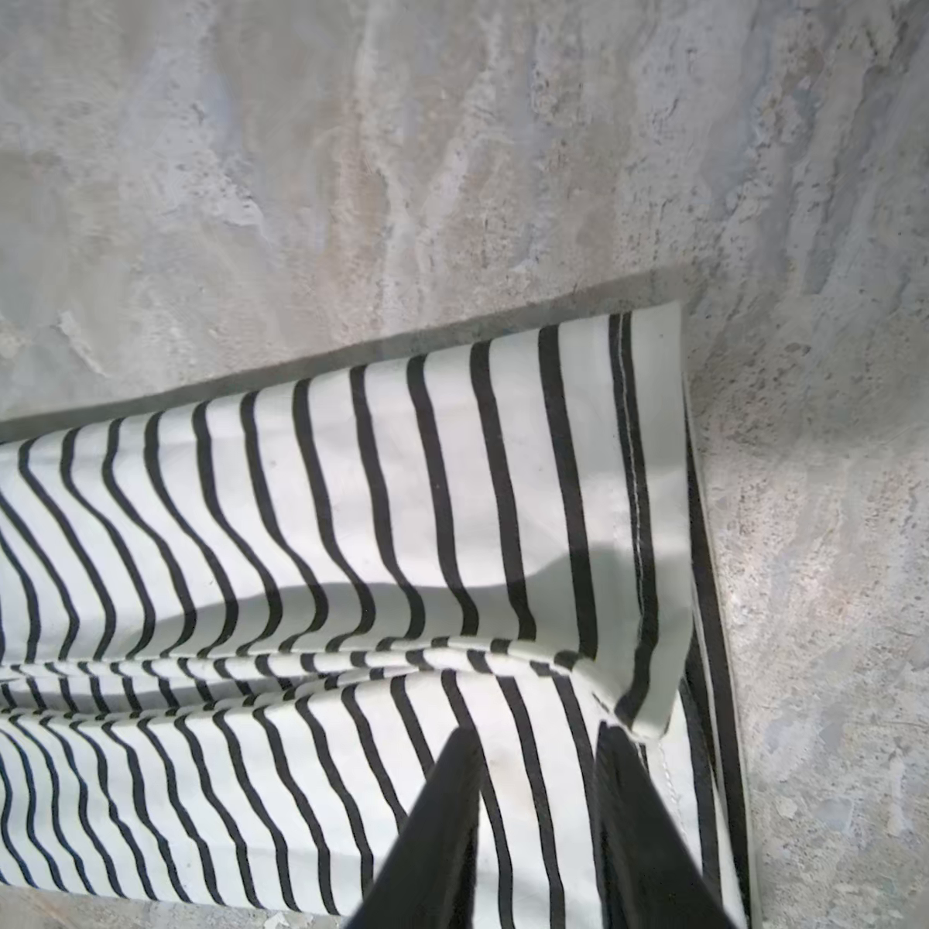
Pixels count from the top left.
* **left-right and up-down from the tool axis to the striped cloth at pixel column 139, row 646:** Left 14.5 centimeters / down 5.9 centimeters
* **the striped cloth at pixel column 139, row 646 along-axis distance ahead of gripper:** 8.4 centimeters
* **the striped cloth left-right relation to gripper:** Left
